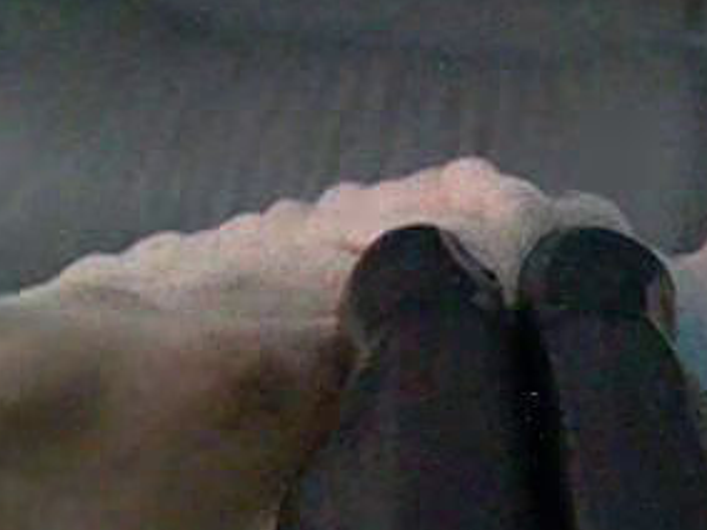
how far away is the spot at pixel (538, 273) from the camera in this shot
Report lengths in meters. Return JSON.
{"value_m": 0.092}
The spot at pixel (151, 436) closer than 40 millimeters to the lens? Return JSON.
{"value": false}
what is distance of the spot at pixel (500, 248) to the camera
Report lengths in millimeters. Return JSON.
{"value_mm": 110}
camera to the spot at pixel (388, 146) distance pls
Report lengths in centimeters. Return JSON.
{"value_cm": 59.0}
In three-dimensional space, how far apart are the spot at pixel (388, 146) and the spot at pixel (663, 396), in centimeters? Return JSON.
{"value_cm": 52.7}
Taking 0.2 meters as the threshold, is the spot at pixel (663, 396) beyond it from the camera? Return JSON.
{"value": false}
